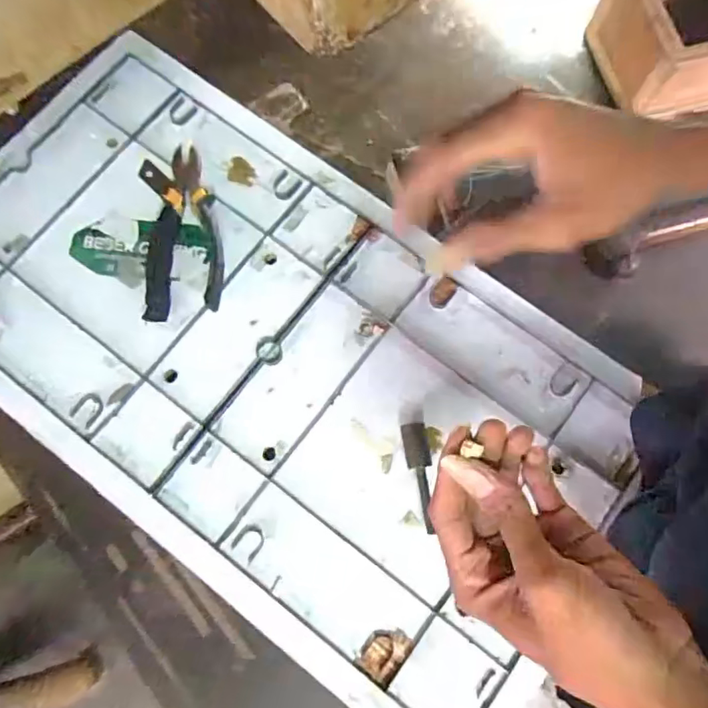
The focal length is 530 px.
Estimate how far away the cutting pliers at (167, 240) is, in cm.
45.9
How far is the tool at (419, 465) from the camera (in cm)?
41.5
